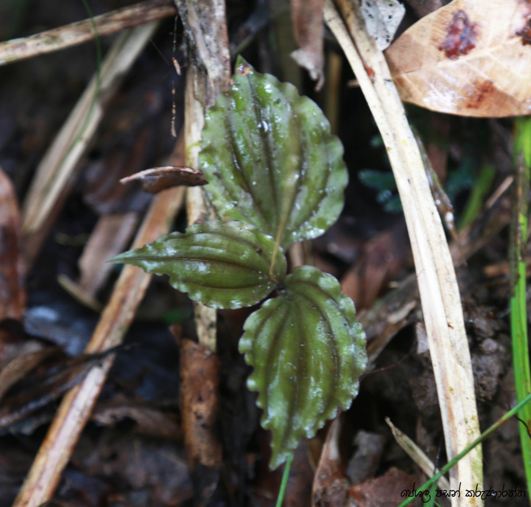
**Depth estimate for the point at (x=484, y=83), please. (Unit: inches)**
approx. 7.6 inches

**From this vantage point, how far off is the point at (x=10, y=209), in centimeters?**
approx. 24.7 centimeters

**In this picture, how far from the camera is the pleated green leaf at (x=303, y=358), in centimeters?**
approx. 17.7 centimeters

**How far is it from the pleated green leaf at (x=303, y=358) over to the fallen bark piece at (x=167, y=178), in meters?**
approx. 0.069 meters

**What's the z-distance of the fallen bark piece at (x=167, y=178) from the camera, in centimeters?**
approx. 19.6 centimeters

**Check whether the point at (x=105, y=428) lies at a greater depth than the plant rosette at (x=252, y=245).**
yes

